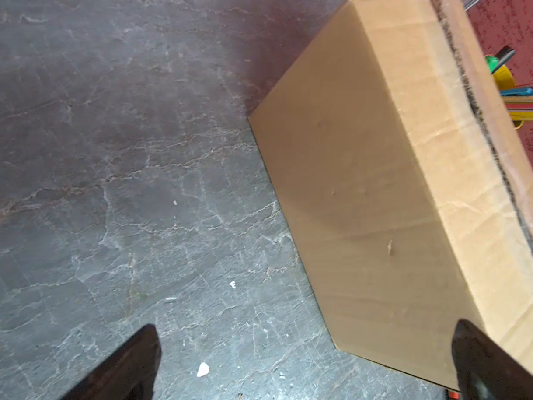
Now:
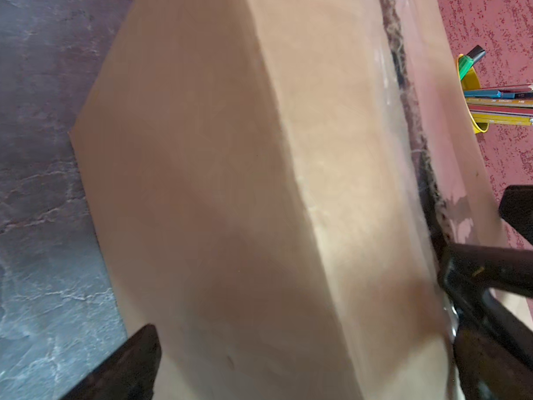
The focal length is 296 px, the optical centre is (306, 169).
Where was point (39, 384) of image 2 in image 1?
[124, 279]
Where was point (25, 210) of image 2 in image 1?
[123, 169]
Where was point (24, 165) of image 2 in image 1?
[125, 141]
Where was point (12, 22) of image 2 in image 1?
[123, 53]
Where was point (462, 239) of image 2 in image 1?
moved
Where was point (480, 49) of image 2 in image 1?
[510, 48]
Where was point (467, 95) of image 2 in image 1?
[502, 94]
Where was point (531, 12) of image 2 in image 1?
out of view
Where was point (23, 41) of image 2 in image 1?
[129, 64]
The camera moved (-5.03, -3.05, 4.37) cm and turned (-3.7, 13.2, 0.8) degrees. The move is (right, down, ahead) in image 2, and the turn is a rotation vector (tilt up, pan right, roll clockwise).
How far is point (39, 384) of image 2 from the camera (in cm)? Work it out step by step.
In image 1: (124, 279)
Lens distortion: small, but non-square pixels can throw off triangulation
Depth ≈ 13.8 cm
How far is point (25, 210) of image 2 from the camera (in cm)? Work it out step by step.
In image 1: (123, 169)
Lens distortion: small
With the camera's turn undone = (123, 169) rotated by (3.7, -13.2, -0.8) degrees = (10, 151)
Parallax in y = 151 - 210 = -59 px
Pixels from centre = 151 - 169 = -18 px
Depth = (focal length * move down - pixels from centre * move ahead) / parallax = (296 * (-3.05) - (-18) * 4.37) / (-59) = (-902.8 - (-78.66)) / (-59) = -824.14 / (-59) = 14.0 cm
